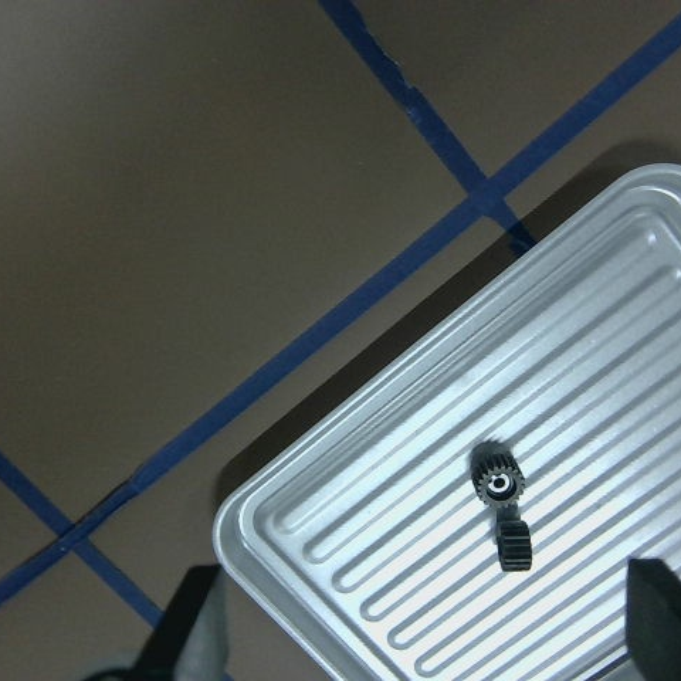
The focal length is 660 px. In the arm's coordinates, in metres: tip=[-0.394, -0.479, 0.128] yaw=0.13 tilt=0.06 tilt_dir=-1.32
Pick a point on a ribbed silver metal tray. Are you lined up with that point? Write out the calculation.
Ribbed silver metal tray: pixel (643, 362)
Spot straight below the gripper: (398, 419)
Gap right in the picture ≈ 0.106 m
Gap up in the picture ≈ 0.023 m
Picture right, in the arm's axes = (cos(yaw), sin(yaw)) = (cos(0.13), sin(0.13)) = (0.992, 0.130)
Picture up, in the arm's axes = (-sin(yaw), cos(yaw)) = (-0.130, 0.992)
Move = gap right · picture right + gap up · picture up = 0.106 · (0.992, 0.130) + 0.023 · (-0.130, 0.992) = (0.102, 0.037) m
Goal = tip + move = (-0.394, -0.479) + (0.102, 0.037) = (-0.292, -0.442) m
Distance to move = √(0.102² + 0.037²) = 0.109 m
Lined up (within 0.02 m)? 0.109 ≥ 0.02, so no
